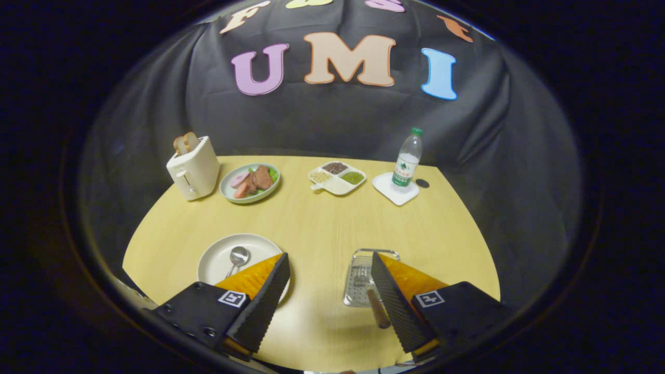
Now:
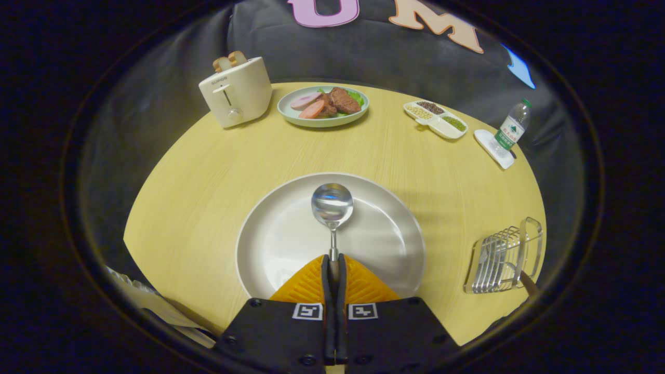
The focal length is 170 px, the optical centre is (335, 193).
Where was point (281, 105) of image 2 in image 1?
[222, 186]
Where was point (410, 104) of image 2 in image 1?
[315, 170]
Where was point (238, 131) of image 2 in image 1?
[197, 204]
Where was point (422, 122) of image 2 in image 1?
[317, 187]
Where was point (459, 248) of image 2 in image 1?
[337, 277]
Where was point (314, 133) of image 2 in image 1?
[242, 207]
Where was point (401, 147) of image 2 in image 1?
[296, 211]
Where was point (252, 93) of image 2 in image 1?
[203, 177]
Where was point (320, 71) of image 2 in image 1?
[256, 144]
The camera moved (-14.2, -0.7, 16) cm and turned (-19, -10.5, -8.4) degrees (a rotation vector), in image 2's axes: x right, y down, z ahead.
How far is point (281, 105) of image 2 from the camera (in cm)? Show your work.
Match in image 1: (222, 186)
Lens distortion: too large to triangulate
Depth by eye ≈ 34.3 cm
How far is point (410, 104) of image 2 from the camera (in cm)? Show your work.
Match in image 1: (315, 170)
Lens distortion: too large to triangulate
Depth by eye ≈ 36.8 cm
